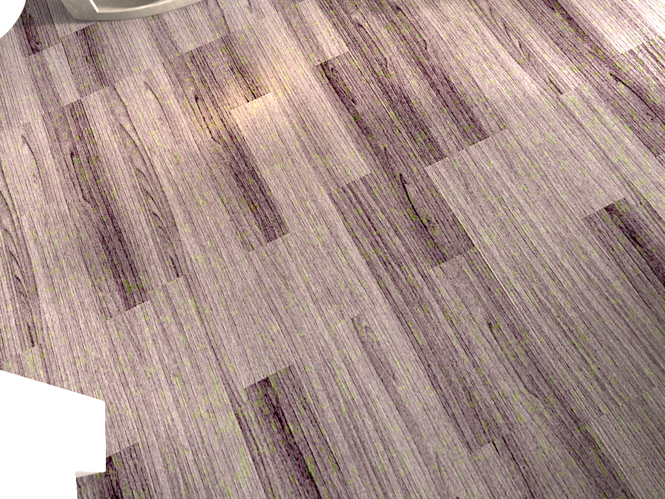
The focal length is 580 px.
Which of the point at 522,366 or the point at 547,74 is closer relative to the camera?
the point at 522,366

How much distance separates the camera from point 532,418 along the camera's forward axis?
1.15 m

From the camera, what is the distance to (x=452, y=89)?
1.50 m

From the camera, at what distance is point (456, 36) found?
5.16 feet

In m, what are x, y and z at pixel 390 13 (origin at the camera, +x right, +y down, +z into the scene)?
(0.16, -0.61, 1.63)

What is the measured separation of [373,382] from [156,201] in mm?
705

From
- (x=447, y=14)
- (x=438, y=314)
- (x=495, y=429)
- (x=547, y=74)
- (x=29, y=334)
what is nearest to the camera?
(x=495, y=429)

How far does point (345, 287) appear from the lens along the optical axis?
1.31 meters

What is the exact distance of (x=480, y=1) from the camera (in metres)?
1.61

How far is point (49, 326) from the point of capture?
1.35 metres

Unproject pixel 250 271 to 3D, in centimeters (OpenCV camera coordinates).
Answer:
(-19, 10, 135)

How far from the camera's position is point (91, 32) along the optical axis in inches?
67.8

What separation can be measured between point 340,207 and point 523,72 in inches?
23.8

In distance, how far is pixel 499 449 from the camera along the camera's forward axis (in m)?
1.14

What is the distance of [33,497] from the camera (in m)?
0.82

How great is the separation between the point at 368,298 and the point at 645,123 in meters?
0.80

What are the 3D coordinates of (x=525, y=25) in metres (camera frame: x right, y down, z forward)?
(0.52, -0.55, 1.56)

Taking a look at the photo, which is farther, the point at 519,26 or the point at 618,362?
the point at 519,26

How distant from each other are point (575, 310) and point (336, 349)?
518mm

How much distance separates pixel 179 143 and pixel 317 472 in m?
0.89

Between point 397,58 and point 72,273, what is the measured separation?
100 cm

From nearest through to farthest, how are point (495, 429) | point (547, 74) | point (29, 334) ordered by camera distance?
point (495, 429)
point (29, 334)
point (547, 74)

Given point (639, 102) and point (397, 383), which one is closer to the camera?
point (397, 383)
